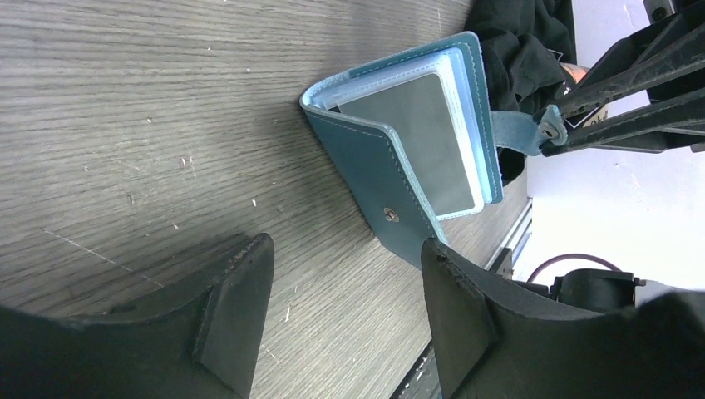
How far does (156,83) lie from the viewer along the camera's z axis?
0.378 ft

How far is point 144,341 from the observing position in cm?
5.6

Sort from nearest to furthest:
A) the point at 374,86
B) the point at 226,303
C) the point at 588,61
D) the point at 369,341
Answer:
the point at 226,303 → the point at 374,86 → the point at 369,341 → the point at 588,61

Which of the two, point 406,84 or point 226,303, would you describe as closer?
point 226,303

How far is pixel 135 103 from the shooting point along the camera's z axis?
111 millimetres

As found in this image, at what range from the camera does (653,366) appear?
0.128 ft

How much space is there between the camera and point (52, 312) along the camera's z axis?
0.317 ft

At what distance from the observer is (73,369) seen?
0.154 ft

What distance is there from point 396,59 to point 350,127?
0.043 meters

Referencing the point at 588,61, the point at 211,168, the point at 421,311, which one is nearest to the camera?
the point at 211,168

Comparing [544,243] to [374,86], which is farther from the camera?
[544,243]

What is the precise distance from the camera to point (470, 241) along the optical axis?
1.297ft

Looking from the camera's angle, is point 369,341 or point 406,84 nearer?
point 406,84

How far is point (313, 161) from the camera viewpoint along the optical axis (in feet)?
0.586

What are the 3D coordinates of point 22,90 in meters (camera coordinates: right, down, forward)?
(-0.083, -0.028, 0.089)

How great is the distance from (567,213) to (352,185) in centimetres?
61.9

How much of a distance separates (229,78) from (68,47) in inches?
1.99

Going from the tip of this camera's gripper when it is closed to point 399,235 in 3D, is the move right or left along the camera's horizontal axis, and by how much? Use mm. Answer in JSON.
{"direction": "right", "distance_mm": 26}

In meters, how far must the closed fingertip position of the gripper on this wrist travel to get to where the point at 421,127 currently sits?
0.061

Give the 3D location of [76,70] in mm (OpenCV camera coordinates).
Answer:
(-76, -36, 98)

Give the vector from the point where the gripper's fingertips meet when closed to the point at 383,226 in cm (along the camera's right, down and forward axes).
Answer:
(1.9, -0.5, 4.1)

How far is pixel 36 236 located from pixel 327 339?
0.141 metres

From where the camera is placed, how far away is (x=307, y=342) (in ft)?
0.599

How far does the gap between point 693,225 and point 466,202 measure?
612 millimetres

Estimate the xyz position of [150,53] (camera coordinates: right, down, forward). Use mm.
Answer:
(-64, -47, 113)

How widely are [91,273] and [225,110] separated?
7.0 centimetres

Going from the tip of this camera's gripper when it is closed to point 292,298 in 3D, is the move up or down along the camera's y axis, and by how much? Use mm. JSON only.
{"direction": "down", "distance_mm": 28}
